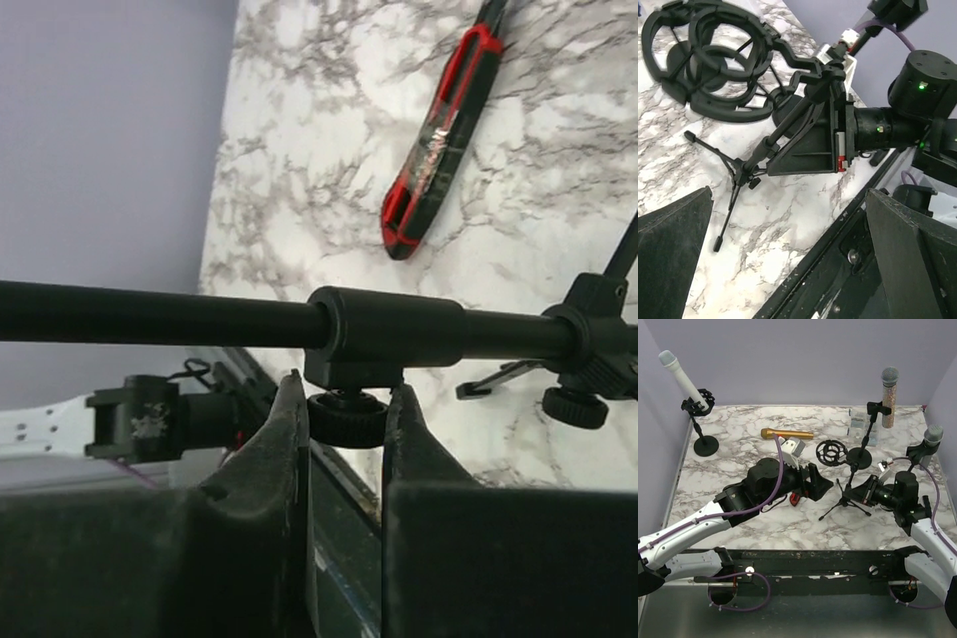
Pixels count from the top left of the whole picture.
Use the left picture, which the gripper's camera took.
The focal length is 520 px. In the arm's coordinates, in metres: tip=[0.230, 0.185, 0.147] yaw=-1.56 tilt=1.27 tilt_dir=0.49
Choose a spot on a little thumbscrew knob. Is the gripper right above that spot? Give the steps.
Little thumbscrew knob: pixel (347, 420)
Where the gripper would land: (358, 390)
Error right in the picture: about 0.029 m, after correcting for the viewing angle (in raw pixels, the point is left of the landing spot)
Error up in the picture: about -0.006 m
Picture right, in the arm's axes = (cos(yaw), sin(yaw)) = (cos(-1.56), sin(-1.56)) = (0.011, -1.000)
Picture up, in the arm's axes = (-sin(yaw), cos(yaw)) = (1.000, 0.011)
Move = error right * picture right + error up * picture up = 0.029 * (0.011, -1.000) + (-0.006) * (1.000, 0.011) = (-0.006, -0.029) m
Target = tip + move = (0.230, 0.185) + (-0.006, -0.029) = (0.224, 0.156) m
Distance to move = sqrt((-0.006)^2 + (-0.029)^2) = 0.030 m
Lined up (within 0.02 m)? 0.030 >= 0.02, so no
